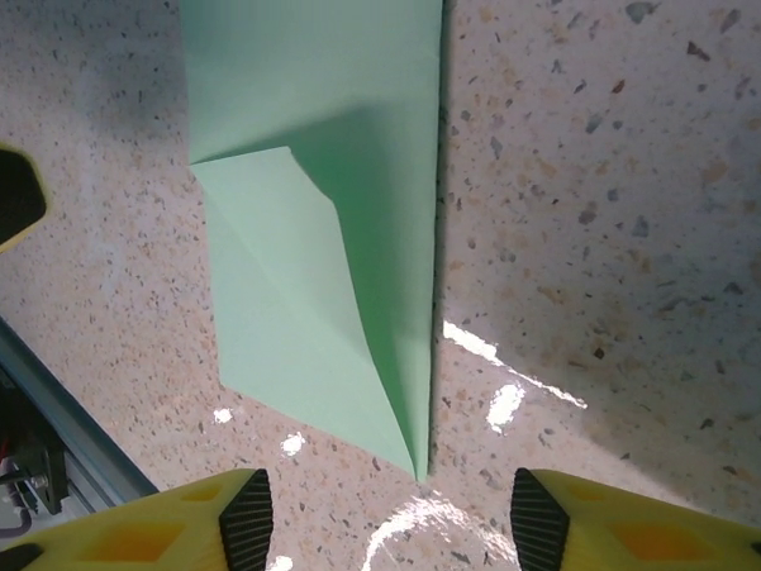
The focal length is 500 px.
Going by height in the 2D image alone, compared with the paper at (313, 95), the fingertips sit lower.
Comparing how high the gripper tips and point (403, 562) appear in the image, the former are higher.
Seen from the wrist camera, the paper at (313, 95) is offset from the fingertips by 2.0 centimeters to the left.
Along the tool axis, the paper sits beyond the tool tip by 7.4 centimeters.
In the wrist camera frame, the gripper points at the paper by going up.
